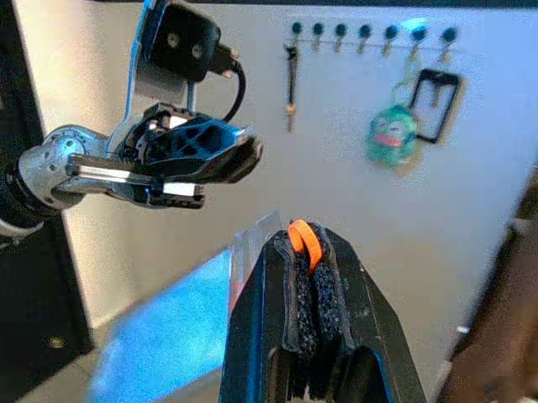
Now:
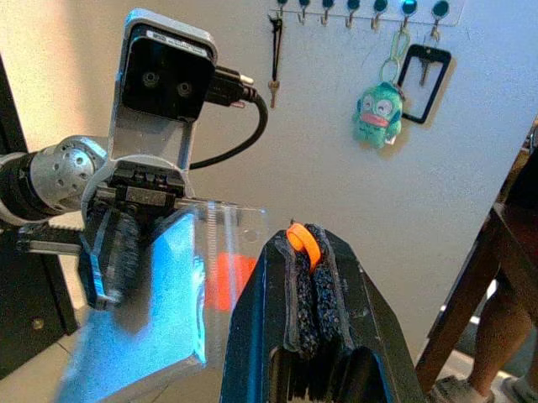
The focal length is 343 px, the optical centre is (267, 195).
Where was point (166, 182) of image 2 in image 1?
moved
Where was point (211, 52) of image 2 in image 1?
moved
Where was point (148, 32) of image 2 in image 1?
moved
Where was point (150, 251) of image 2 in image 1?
moved
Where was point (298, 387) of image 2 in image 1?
on the gripper
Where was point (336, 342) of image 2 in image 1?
on the gripper
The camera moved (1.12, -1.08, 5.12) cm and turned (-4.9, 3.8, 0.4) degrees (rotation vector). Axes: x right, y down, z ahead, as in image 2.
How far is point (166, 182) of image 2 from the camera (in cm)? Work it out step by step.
Match in image 1: it moved, so can't triangulate
Estimated depth ~ 17.0 cm
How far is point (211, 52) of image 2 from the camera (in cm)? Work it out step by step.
Match in image 1: it moved, so can't triangulate
Estimated depth ~ 16.8 cm
